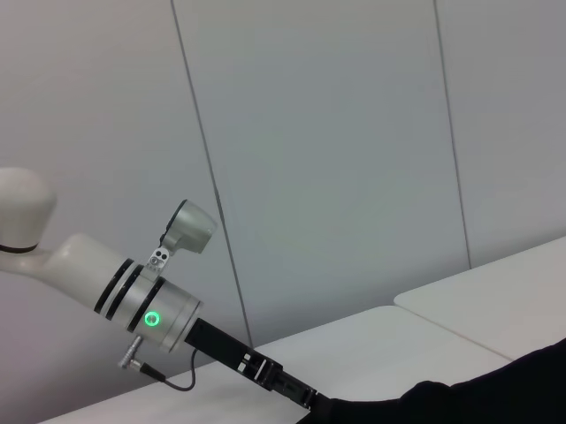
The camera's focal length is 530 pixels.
| nearer to lens (the surface at (309, 248) / the surface at (54, 52)) | The surface at (54, 52) |
| nearer item, the surface at (449, 366) vs the surface at (236, 290) | The surface at (449, 366) |
| the surface at (54, 52) / the surface at (309, 248) distance | 450 millimeters |
| the surface at (376, 272)–the surface at (236, 290) distance | 232 millimeters |
| the surface at (192, 257) range from camera | 791 millimeters |
